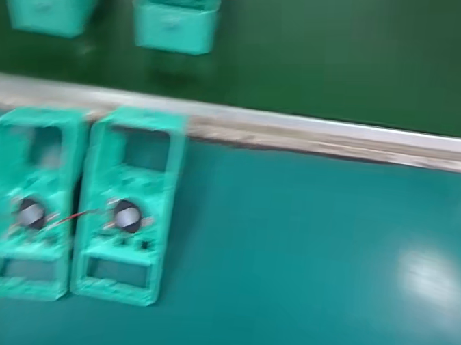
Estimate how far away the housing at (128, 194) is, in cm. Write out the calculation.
Edge pixels: (145, 109), (109, 300)
True size ≈ 19.6 cm
Size in the image = √((145 - 109)² + (300 - 109)²) = 194 px
Focal length ≈ 390 px
Depth = focal length · true size / size in the image = 390 · 19.6 / 194 = 39.4 cm
